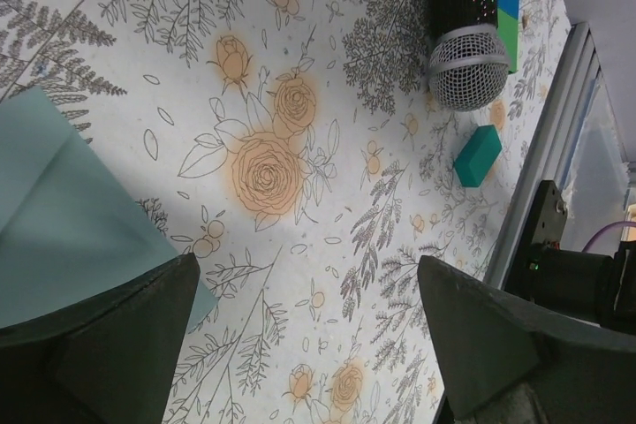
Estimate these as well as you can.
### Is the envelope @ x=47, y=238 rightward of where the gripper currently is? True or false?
false

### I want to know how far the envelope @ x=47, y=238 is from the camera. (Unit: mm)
~135mm

